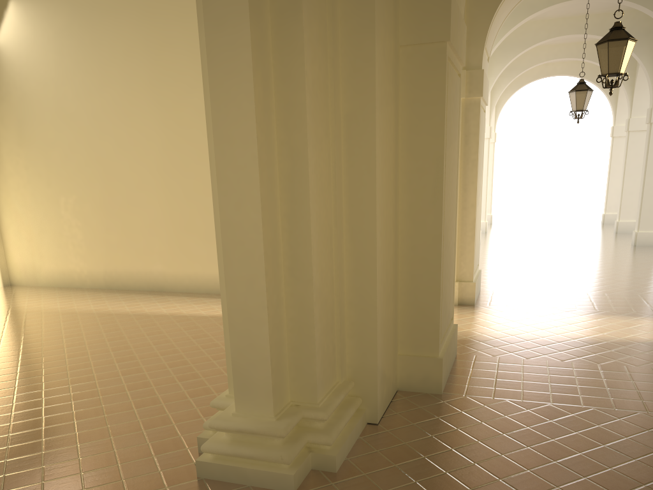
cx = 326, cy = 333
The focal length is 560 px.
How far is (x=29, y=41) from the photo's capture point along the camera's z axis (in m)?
11.9

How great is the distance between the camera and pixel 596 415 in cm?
557

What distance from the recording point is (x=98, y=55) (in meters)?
11.5

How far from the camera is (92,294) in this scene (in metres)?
12.4

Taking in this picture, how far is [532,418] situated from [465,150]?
19.0 ft

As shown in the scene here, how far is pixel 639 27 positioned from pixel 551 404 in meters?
15.1

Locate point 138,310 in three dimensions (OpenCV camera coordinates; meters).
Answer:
(-3.62, -0.46, 10.75)

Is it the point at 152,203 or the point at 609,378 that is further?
the point at 152,203

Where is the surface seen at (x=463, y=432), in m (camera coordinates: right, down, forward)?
(1.30, 0.93, 5.29)

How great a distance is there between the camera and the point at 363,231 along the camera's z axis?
5042mm

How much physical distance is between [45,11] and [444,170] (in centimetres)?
1045

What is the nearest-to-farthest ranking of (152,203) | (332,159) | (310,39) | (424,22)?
(310,39)
(332,159)
(424,22)
(152,203)

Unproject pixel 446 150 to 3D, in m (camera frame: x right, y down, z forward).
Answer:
(1.24, -1.89, 5.75)

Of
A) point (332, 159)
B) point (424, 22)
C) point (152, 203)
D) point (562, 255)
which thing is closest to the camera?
point (332, 159)

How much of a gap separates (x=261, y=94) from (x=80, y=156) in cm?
985

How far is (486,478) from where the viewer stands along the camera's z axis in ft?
14.7

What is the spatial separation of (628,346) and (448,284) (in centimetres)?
300

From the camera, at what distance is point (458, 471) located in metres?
4.62

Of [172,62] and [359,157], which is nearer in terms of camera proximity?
[359,157]

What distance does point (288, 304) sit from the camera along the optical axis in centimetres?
463

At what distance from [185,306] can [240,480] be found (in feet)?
22.9

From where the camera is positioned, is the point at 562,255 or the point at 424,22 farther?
the point at 562,255

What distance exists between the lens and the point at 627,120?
1968 cm
